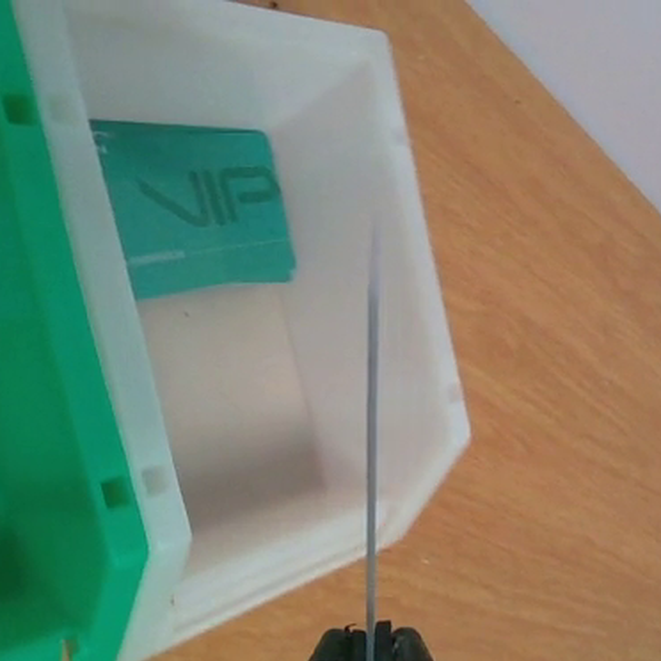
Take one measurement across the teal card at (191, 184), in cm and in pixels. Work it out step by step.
Real size ≈ 5.8 cm
Endpoints: (180, 126), (211, 287)
Apparent size = √((211 - 180)² + (287 - 126)²) = 164 px
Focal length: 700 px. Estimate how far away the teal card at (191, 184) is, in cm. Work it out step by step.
Distance from the camera = focal length × real size / apparent size = 700 × 5.8 / 164 = 24.8 cm
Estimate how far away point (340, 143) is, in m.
0.246
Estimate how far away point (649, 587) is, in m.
0.466
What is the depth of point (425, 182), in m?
0.355
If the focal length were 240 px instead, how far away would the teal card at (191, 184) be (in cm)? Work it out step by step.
Distance from the camera = focal length × real size / apparent size = 240 × 5.8 / 164 = 8.5 cm
